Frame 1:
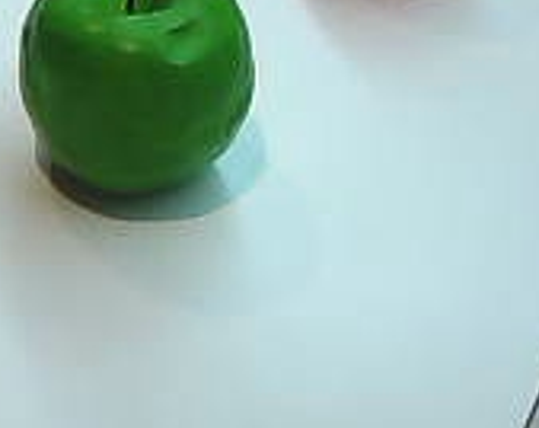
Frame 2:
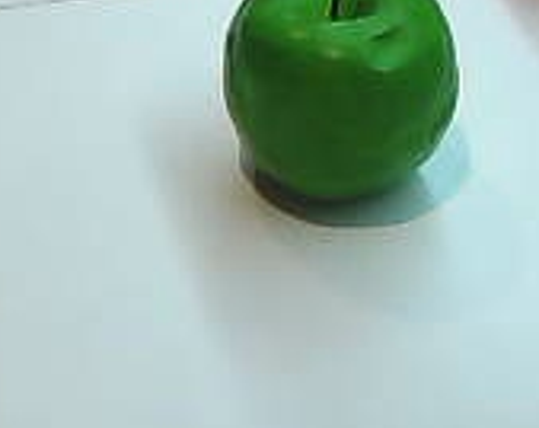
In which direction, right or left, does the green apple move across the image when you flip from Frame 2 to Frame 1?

Left

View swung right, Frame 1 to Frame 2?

No

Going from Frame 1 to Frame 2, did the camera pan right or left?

Left

